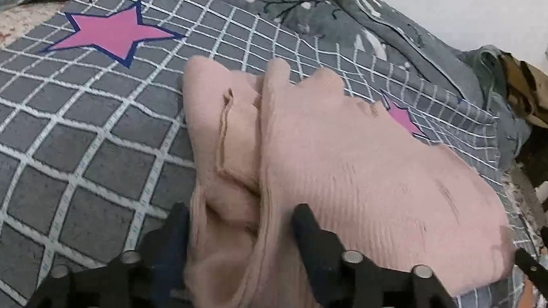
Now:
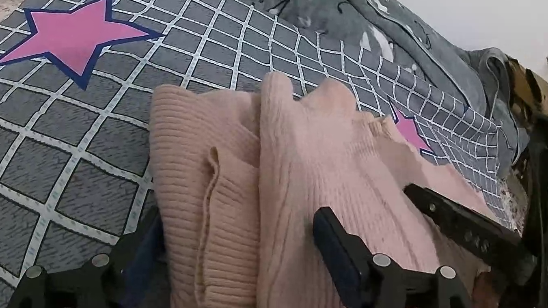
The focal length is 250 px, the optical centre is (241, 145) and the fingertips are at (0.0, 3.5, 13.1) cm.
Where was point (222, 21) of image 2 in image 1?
[233, 27]
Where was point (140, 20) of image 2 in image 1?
[166, 25]
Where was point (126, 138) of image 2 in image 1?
[163, 96]
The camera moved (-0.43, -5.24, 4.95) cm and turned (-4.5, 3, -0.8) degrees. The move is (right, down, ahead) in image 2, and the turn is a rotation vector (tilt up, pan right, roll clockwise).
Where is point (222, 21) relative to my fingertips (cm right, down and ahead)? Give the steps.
Match in image 1: (233, 27)
Lens distortion: large, but it has little effect on this depth
With the camera's turn undone = (233, 27) rotated by (4.5, -3, 0.8) degrees = (221, 1)
Parallax in y = 1 - 21 = -20 px
Pixels from centre = 1 - 145 = -144 px
Depth = (focal length · move down - pixels from centre · move ahead) / parallax = (250 · (-5.24) - (-144) · 4.95) / (-20) = (-1310 - (-712.8)) / (-20) = -597.2 / (-20) = 29.9 cm
Right of the camera ≈ -2.5 cm
Down from the camera ≈ -16.4 cm
From the fingertips = (right, down, depth) - fingertips = (-2.5, -16.4, 29.9) - (0.0, 3.5, 13.1) = (-2.5, -19.9, 16.8) cm
Between the fingers? no
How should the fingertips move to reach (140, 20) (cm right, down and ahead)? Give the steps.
Match in image 1: (166, 25)
Lens distortion: large, but it has little effect on this depth
With the camera's turn undone = (166, 25) rotated by (4.5, -3, 0.8) degrees = (150, -4)
Parallax in y = -4 - 20 = -24 px
Pixels from centre = -4 - 145 = -149 px
Depth = (focal length · move down - pixels from centre · move ahead) / parallax = (250 · (-5.24) - (-149) · 4.95) / (-24) = (-1310 - (-737.55)) / (-24) = -572.45 / (-24) = 23.9 cm
Right of the camera ≈ -11.3 cm
Down from the camera ≈ -14.1 cm
From the fingertips = (right, down, depth) - fingertips = (-11.3, -14.1, 23.9) - (0.0, 3.5, 13.1) = (-11.3, -17.6, 10.8) cm
Between the fingers? no
